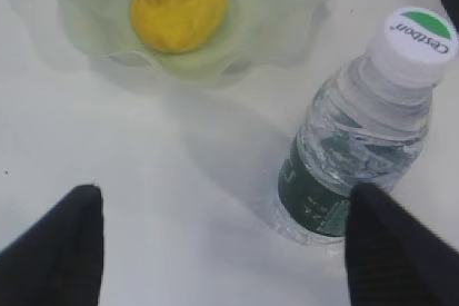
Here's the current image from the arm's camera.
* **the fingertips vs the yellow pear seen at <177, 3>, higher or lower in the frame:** lower
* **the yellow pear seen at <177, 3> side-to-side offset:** left by 3.1 centimetres
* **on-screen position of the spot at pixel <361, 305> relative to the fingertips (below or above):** below
